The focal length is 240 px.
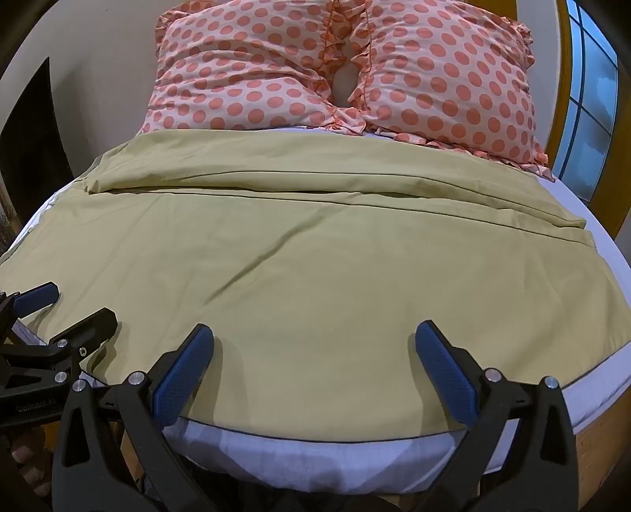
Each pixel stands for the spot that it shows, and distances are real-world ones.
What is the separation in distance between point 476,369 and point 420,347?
0.118 feet

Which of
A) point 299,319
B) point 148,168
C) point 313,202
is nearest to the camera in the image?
point 299,319

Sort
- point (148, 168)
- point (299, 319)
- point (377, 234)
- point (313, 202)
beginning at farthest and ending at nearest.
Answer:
point (148, 168) → point (313, 202) → point (377, 234) → point (299, 319)

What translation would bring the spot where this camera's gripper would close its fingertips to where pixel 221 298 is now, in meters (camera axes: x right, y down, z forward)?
(-0.055, -0.013, 0.000)

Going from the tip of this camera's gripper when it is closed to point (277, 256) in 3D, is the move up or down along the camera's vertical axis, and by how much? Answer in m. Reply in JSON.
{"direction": "up", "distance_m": 0.037}

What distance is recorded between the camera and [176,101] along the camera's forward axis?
0.35 m

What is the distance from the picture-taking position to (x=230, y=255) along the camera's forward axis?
0.503 ft

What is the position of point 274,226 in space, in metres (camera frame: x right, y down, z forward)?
(-0.030, -0.022, 0.175)

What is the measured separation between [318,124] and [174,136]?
0.26 meters

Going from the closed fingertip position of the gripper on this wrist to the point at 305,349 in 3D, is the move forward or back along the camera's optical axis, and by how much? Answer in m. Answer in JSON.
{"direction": "back", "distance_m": 0.020}

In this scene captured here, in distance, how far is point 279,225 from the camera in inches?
6.87

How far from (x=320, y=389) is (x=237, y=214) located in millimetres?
145

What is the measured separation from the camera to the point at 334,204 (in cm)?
19.4

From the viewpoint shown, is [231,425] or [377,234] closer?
[231,425]

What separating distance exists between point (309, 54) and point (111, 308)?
0.53 meters

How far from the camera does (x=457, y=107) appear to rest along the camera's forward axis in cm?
29.2

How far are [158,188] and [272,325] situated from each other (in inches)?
8.88

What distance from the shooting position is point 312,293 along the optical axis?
133 millimetres

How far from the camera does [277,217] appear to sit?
18.2 centimetres

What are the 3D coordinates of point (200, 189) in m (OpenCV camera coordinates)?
(-0.116, -0.068, 0.219)

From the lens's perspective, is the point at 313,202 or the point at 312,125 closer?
the point at 313,202

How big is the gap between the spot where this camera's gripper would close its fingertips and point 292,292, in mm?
22

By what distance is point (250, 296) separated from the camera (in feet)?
0.43

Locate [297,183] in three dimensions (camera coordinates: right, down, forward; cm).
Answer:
(-1.6, -6.5, 20.7)

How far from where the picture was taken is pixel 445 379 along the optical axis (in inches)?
2.93

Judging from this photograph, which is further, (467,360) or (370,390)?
(370,390)

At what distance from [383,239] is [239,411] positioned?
13.7cm
